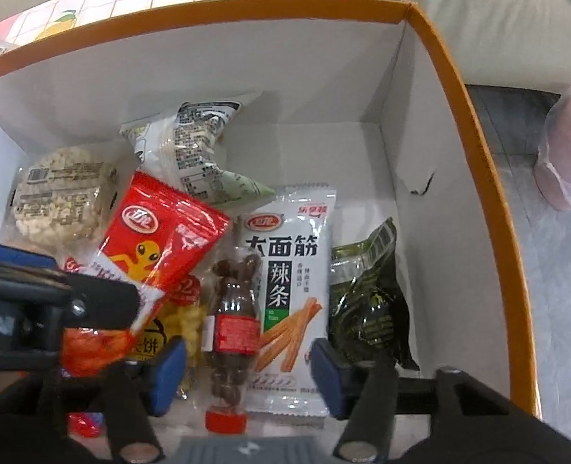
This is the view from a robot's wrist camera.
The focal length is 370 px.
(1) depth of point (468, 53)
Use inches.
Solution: 22.0 inches
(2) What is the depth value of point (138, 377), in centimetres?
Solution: 8.2 centimetres
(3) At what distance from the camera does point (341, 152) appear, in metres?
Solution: 0.260 metres
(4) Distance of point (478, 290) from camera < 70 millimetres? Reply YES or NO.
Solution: NO
